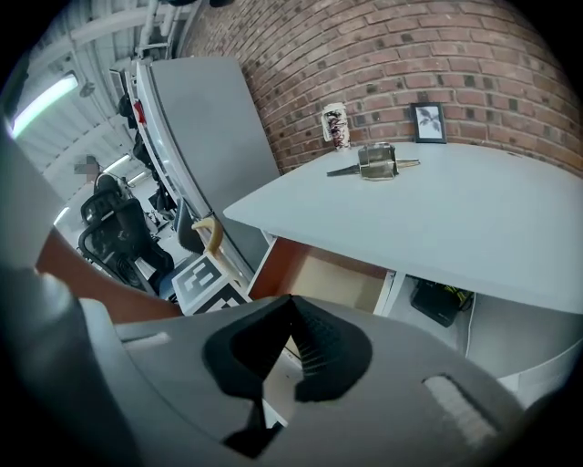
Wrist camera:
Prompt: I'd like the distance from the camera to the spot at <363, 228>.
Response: 109 mm

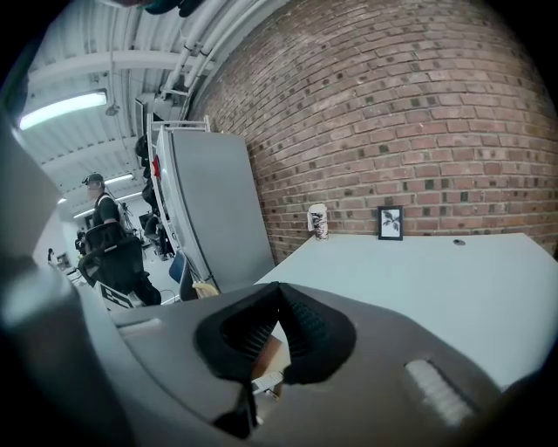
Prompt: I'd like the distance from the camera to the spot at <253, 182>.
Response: 911 mm

